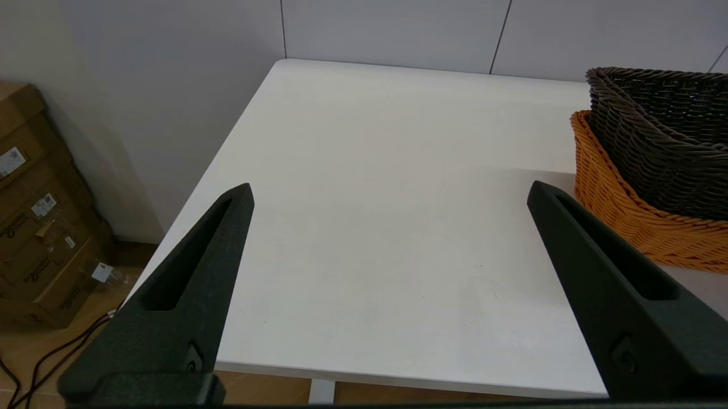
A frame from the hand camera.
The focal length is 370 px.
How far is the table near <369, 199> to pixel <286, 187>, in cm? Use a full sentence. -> The direct distance between the table near <369, 199> and pixel <286, 187> works out to 9.8 centimetres.
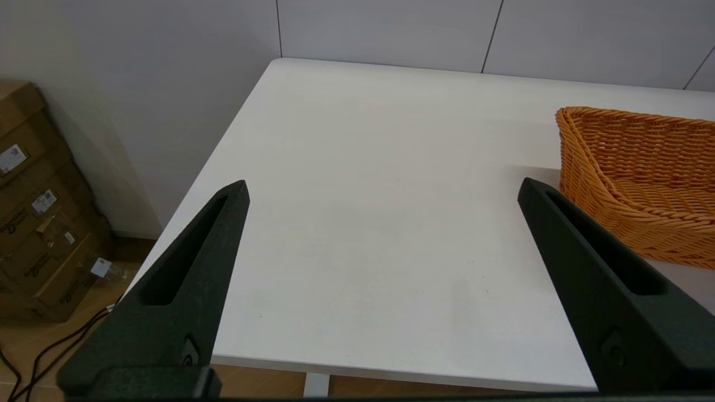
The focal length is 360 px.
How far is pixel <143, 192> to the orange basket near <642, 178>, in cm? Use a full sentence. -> The direct distance between pixel <143, 192> and the orange basket near <642, 178> works out to 107.9 centimetres.
